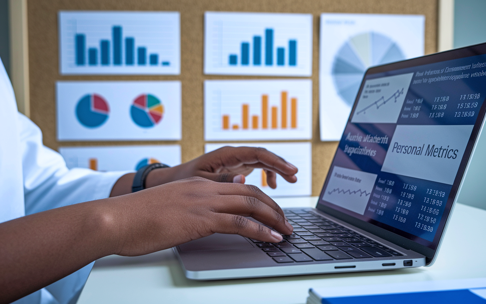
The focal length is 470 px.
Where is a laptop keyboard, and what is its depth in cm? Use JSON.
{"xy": [321, 241], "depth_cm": 58.8}
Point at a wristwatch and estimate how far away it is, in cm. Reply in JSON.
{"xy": [143, 175], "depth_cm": 85.6}
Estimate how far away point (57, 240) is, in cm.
50.5
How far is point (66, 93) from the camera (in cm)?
122.1
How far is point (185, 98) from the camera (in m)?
1.26
